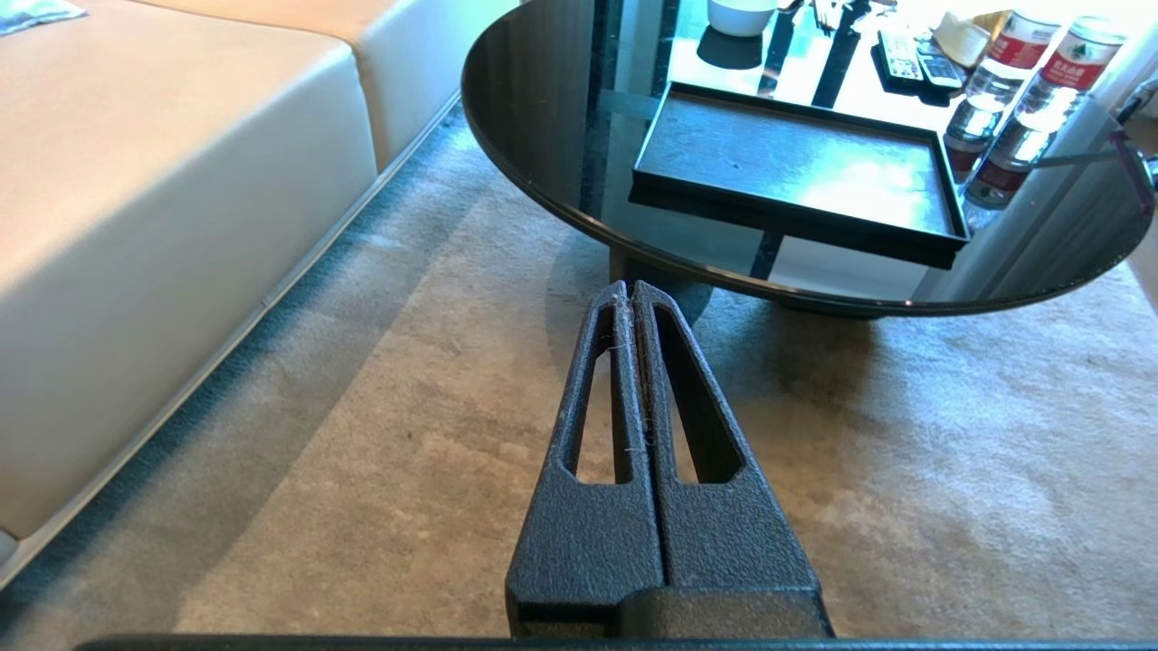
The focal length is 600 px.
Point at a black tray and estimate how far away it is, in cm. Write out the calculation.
Pixel: (810, 173)
Edge pixels: (645, 138), (958, 203)
Span in the image = sqrt((958 - 645)**2 + (203 - 138)**2) = 320 px
Physical span ~ 36.3 cm
Distance from the camera = focal length * physical span / span in the image = 600 * 36.3 / 320 = 68.1 cm
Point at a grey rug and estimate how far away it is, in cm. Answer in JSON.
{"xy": [311, 512], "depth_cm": 84.5}
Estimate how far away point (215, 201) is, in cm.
75.5
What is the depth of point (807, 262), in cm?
59.3
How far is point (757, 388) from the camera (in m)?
1.029
